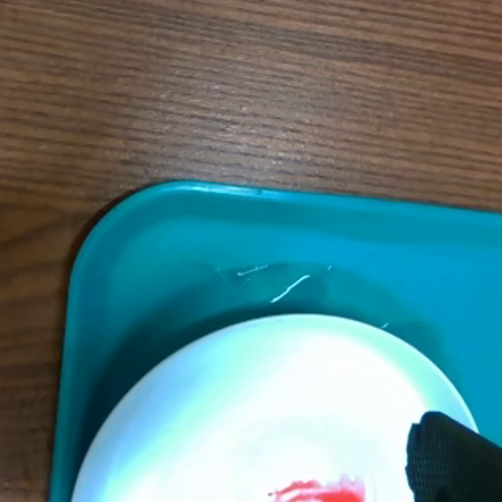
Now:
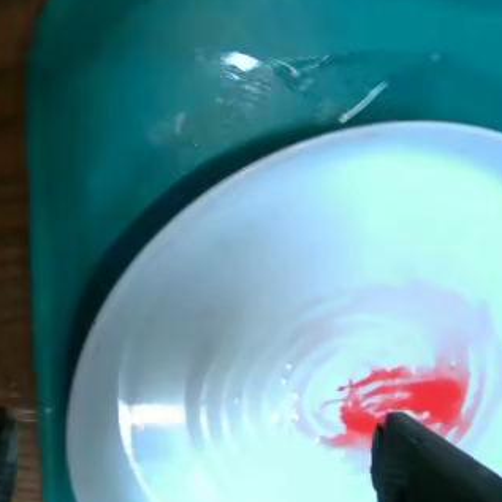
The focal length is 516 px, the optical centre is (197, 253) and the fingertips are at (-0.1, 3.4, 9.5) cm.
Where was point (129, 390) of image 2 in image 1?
[116, 483]
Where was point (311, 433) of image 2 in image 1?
out of view
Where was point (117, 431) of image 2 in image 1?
out of view
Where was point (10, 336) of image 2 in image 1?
[34, 441]
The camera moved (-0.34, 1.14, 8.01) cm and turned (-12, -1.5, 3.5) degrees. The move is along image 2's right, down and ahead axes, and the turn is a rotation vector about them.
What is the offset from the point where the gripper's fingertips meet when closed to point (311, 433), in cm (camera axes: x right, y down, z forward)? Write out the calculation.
Match in image 1: out of view, so can't triangulate
Depth by eye ~ 18.0 cm
Right of the camera = (x - centre x) * depth / focal length = (311 - 197) * 18.0 / 516 = 4.0 cm
Down from the camera = (y - centre y) * depth / focal length = (433 - 253) * 18.0 / 516 = 6.3 cm
Offset = (right, down, depth) - fingertips = (4.0, 6.3, 18.0) - (-0.1, 3.4, 9.5) = (4.1, 2.9, 8.5) cm
Between the fingers? no
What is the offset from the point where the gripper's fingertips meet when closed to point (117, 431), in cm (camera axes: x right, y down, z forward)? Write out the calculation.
Match in image 1: out of view, so can't triangulate
Depth by eye ~ 16.4 cm
Right of the camera = (x - centre x) * depth / focal length = (117 - 197) * 16.4 / 516 = -2.5 cm
Down from the camera = (y - centre y) * depth / focal length = (431 - 253) * 16.4 / 516 = 5.7 cm
Offset = (right, down, depth) - fingertips = (-2.5, 5.7, 16.4) - (-0.1, 3.4, 9.5) = (-2.4, 2.3, 6.9) cm
Between the fingers? no
